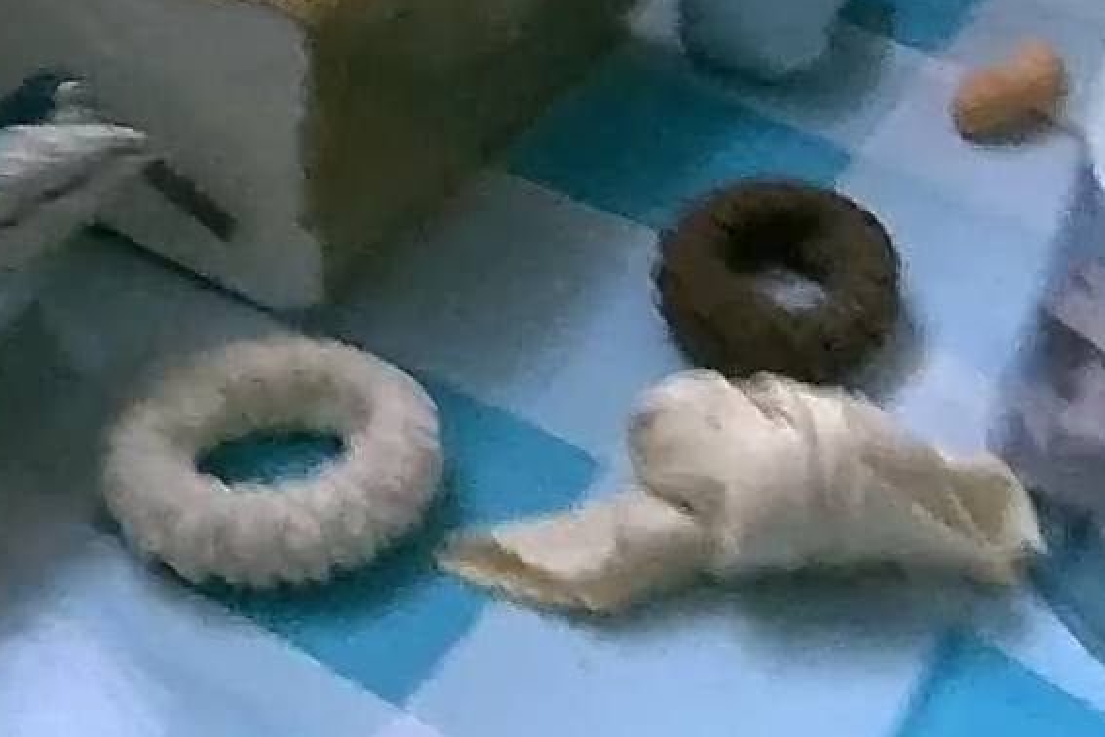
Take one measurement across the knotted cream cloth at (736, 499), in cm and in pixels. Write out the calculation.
Physical size ≈ 2.7 cm
Opposite edges: (727, 378), (742, 577)
Size in the image = sqrt((742 - 727)^2 + (577 - 378)^2) = 200 px
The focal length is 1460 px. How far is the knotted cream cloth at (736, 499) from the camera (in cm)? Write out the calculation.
Depth = focal length * physical size / size in the image = 1460 * 2.7 / 200 = 19.7 cm
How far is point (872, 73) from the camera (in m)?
0.31
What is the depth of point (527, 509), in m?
0.21
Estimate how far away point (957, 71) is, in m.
0.32
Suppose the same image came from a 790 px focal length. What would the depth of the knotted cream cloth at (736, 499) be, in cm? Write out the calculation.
Depth = focal length * physical size / size in the image = 790 * 2.7 / 200 = 10.7 cm
